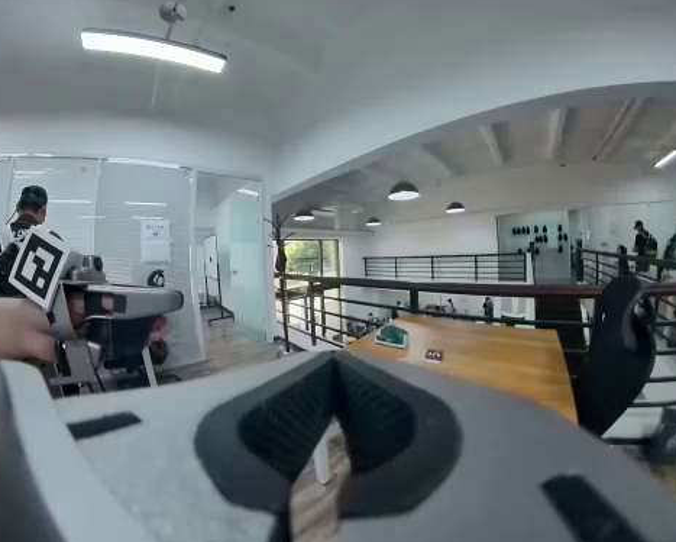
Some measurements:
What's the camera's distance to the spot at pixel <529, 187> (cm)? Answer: That's 467.8cm.
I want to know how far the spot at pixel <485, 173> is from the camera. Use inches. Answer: That's 211.5in.
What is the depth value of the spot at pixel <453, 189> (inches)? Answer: Looks like 240.5in.
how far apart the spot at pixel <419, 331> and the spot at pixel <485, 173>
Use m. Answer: About 6.509m, straight-line.
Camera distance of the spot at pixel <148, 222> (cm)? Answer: 187.3cm from the camera.
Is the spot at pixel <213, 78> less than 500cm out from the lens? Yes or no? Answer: Yes.
